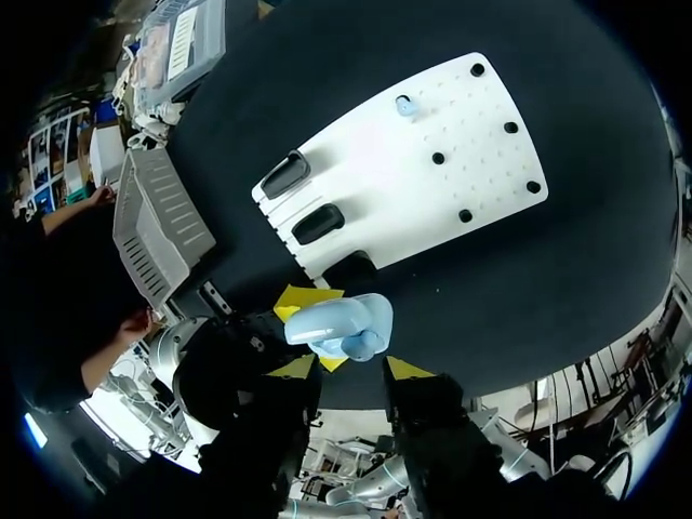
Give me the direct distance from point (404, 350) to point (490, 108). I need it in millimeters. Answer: 334 millimeters
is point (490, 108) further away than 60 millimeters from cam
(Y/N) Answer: Y
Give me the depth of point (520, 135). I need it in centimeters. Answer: 13.7 centimeters
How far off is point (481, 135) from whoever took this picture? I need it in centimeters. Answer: 15.2 centimeters
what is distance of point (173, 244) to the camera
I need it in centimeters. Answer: 24.4 centimeters
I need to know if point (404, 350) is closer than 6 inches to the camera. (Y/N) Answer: N
